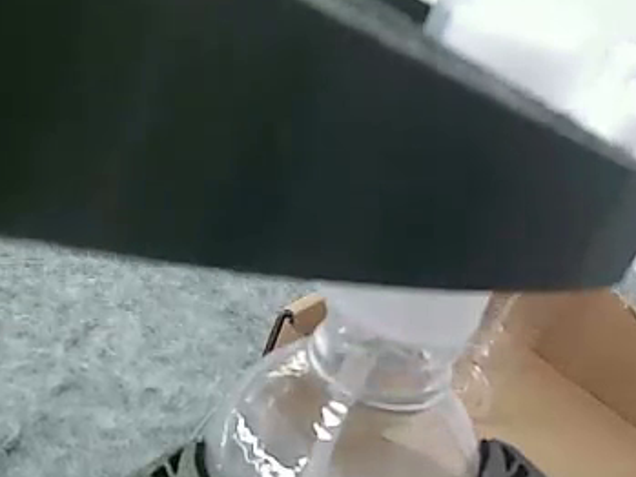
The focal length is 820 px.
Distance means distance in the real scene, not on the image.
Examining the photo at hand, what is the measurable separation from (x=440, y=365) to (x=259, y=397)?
0.093 ft

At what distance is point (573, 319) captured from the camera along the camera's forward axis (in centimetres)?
35.1

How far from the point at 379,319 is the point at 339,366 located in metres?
0.01

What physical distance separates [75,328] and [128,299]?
2.7cm

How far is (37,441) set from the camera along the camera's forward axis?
25.9 centimetres

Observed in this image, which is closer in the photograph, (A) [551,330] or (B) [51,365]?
(B) [51,365]

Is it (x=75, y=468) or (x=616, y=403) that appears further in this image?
(x=616, y=403)

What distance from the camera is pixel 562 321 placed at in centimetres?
35.3

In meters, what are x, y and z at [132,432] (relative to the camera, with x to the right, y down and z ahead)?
(-0.061, 0.064, 0.272)

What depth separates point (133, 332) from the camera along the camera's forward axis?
309 millimetres

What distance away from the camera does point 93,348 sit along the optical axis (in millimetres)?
296

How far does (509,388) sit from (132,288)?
0.16 meters

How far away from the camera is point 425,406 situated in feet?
0.37

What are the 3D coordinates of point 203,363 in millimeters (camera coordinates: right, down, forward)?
(-43, 47, 307)

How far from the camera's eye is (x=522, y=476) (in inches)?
4.59

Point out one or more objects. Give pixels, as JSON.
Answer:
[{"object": "clear bottle", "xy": [352, 405]}]

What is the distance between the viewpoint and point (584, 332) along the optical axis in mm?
349
